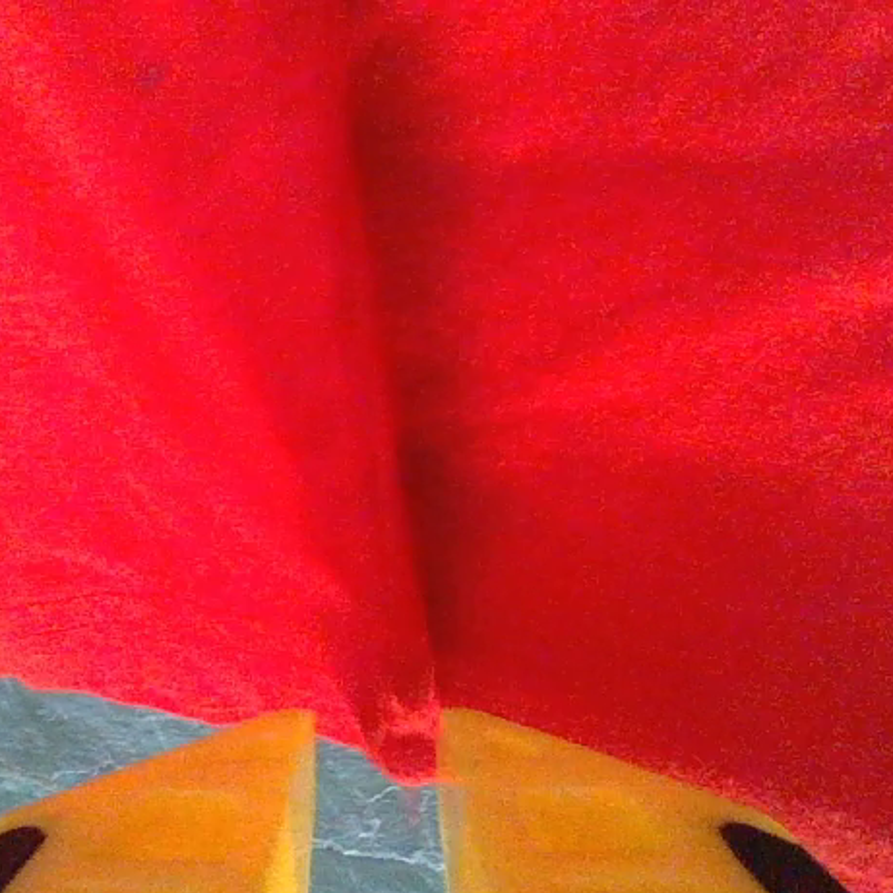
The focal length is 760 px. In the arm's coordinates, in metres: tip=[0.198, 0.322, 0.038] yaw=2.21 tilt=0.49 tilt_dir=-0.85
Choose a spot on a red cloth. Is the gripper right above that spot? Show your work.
Red cloth: pixel (363, 363)
Spot straight below the gripper: (441, 646)
Offset right in the image ≈ -0.015 m
Offset up in the image ≈ 0.039 m
Image right, in the arm's axes = (cos(yaw), sin(yaw)) = (cos(2.21), sin(2.21)) = (-0.597, 0.803)
Image up, in the arm's axes = (-sin(yaw), cos(yaw)) = (-0.803, -0.597)
Move = offset right × image right + offset up × image up = -0.015 × (-0.597, 0.803) + 0.039 × (-0.803, -0.597) = (-0.022, -0.035) m
Target = tip + move = (0.198, 0.322) + (-0.022, -0.035) = (0.176, 0.287) m
Length of the move = √((-0.022)² + (-0.035)²) = 0.041 m
Lined up (within 0.02 m)? 0.041 ≥ 0.02, so no
